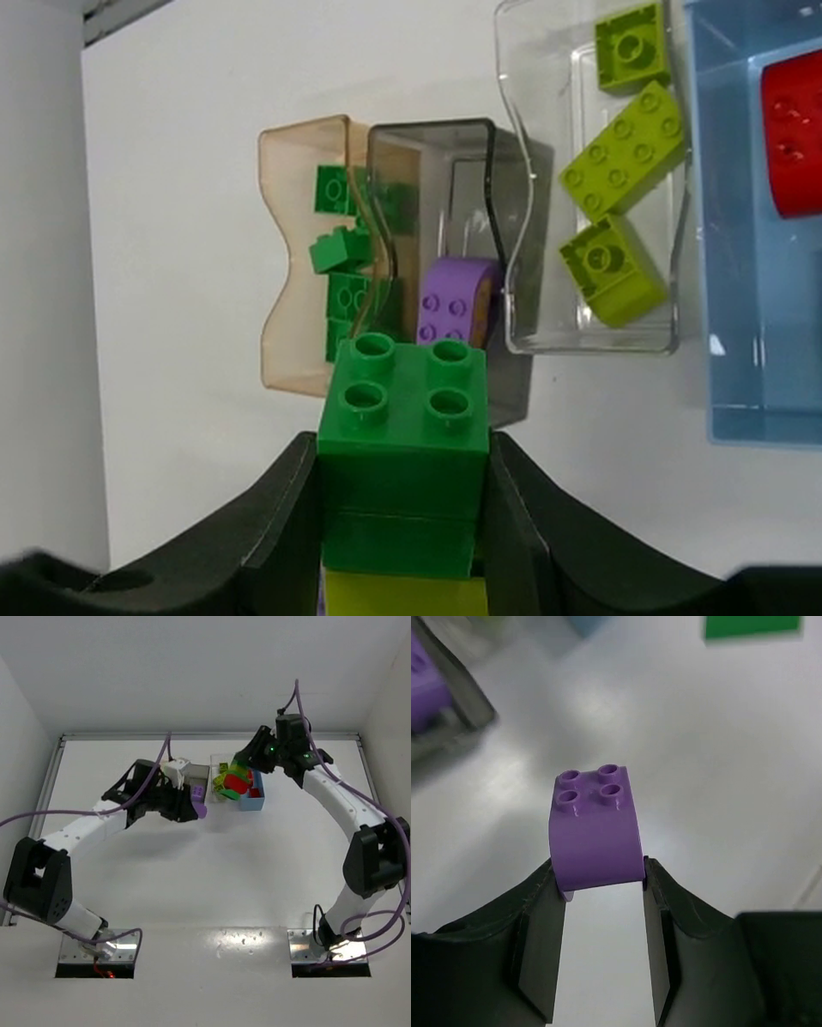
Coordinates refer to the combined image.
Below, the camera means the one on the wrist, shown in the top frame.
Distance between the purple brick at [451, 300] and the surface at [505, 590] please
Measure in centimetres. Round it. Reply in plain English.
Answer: About 26 cm.
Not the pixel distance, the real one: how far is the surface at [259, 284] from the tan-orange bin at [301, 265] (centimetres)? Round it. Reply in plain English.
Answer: 10 cm
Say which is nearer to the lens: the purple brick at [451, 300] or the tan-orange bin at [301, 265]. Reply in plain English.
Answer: I'd say the purple brick.
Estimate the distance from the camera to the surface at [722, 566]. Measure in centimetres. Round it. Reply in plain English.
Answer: About 32 cm from the camera.
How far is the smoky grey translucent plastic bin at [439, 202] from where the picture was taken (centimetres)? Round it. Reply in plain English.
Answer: It's 42 cm away.
